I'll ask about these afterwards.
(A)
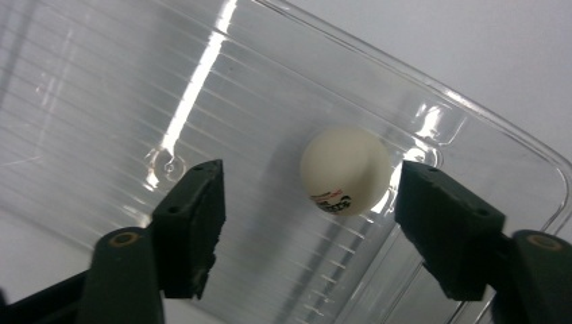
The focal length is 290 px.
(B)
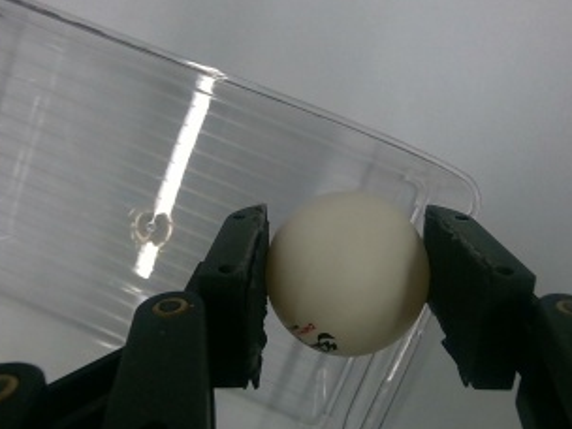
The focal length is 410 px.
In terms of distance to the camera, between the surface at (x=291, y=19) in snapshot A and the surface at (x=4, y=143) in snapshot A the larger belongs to the surface at (x=4, y=143) in snapshot A.
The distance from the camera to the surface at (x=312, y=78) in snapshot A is 153 mm.
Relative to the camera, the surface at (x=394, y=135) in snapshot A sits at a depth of 154 mm.
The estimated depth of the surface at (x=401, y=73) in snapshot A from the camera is 151 mm.
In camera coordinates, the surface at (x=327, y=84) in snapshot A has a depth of 153 mm.
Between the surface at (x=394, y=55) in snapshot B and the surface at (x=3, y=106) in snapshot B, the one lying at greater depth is the surface at (x=3, y=106) in snapshot B.
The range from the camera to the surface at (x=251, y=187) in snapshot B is 215 mm.
